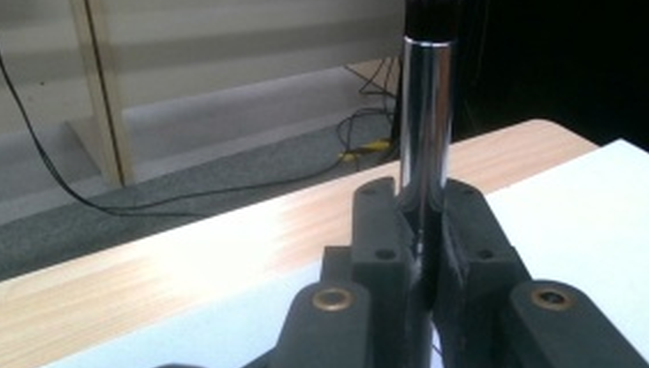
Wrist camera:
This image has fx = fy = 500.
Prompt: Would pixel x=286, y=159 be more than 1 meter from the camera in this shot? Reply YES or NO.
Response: YES

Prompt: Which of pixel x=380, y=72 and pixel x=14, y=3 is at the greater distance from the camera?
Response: pixel x=380, y=72

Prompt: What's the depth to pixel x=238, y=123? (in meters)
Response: 1.81

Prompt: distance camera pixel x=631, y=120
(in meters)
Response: 1.02

